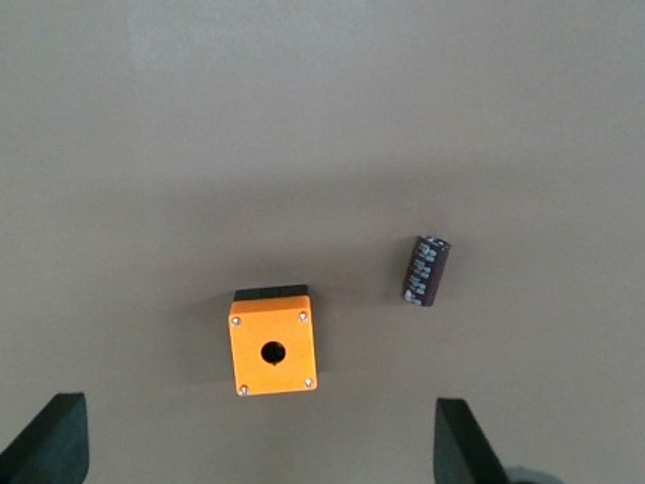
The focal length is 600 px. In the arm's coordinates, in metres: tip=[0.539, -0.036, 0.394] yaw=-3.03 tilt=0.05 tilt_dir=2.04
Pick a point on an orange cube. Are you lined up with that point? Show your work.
Orange cube: pixel (273, 348)
Going straight down, the gripper lands at: (282, 192)
Error right in the picture ≈ -0.009 m
Error up in the picture ≈ -0.135 m
Picture right, in the arm's axes = (cos(yaw), sin(yaw)) = (cos(-3.03), sin(-3.03)) = (-0.994, -0.111)
Picture up, in the arm's axes = (-sin(yaw), cos(yaw)) = (0.111, -0.994)
Move = error right * picture right + error up * picture up = -0.009 * (-0.994, -0.111) + (-0.135) * (0.111, -0.994) = (-0.006, 0.135) m
Goal = tip + move = (0.539, -0.036) + (-0.006, 0.135) = (0.533, 0.099) m
Length of the move = sqrt((-0.006)^2 + 0.135^2) = 0.135 m
Lined up (within 0.02 m)? 0.135 >= 0.02, so no
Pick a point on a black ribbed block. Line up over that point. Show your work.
Black ribbed block: pixel (426, 271)
Going straight down, the gripper lands at: (282, 192)
Error right in the picture ≈ 0.132 m
Error up in the picture ≈ -0.072 m
Picture right, in the arm's axes = (cos(yaw), sin(yaw)) = (cos(-3.03), sin(-3.03)) = (-0.994, -0.111)
Picture up, in the arm's axes = (-sin(yaw), cos(yaw)) = (0.111, -0.994)
Move = error right * picture right + error up * picture up = 0.132 * (-0.994, -0.111) + (-0.072) * (0.111, -0.994) = (-0.139, 0.057) m
Goal = tip + move = (0.539, -0.036) + (-0.139, 0.057) = (0.400, 0.021) m
Length of the move = sqrt((-0.139)^2 + 0.057^2) = 0.150 m
Lined up to begin with (within 0.02 m)? 0.150 >= 0.02, so no
